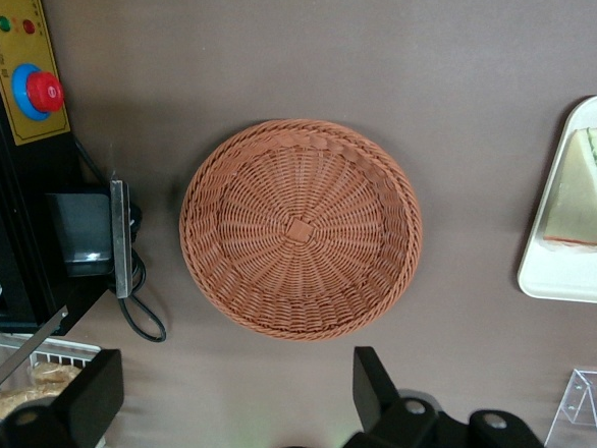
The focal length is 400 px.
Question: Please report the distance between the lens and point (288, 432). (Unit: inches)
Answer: The camera sees point (288, 432) at a depth of 26.9 inches.

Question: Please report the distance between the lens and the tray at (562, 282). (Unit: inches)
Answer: The camera sees the tray at (562, 282) at a depth of 21.4 inches.

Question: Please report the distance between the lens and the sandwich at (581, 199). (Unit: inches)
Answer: The camera sees the sandwich at (581, 199) at a depth of 17.8 inches.

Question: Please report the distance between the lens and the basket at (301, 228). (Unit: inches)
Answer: The camera sees the basket at (301, 228) at a depth of 20.2 inches.

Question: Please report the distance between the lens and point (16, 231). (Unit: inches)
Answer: The camera sees point (16, 231) at a depth of 16.1 inches.

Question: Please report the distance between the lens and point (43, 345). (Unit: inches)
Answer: The camera sees point (43, 345) at a depth of 24.8 inches.

